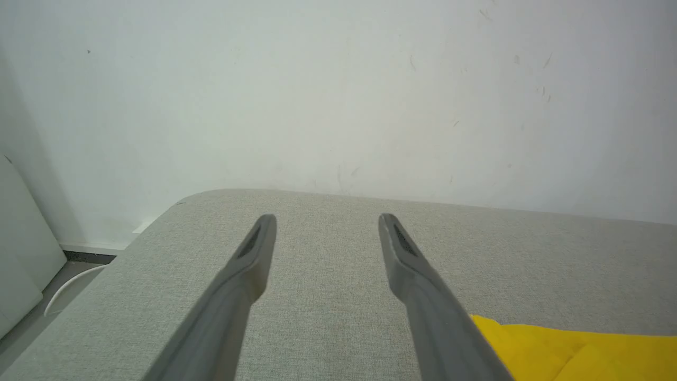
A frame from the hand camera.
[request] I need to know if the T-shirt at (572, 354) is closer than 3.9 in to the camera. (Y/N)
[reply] N
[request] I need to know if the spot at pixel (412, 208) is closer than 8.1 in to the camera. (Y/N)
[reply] N
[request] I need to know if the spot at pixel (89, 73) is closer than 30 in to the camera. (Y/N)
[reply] Y
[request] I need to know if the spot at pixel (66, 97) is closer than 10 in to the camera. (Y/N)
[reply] N
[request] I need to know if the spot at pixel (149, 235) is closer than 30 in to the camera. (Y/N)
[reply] Y
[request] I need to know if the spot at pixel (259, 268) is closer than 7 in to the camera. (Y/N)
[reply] Y
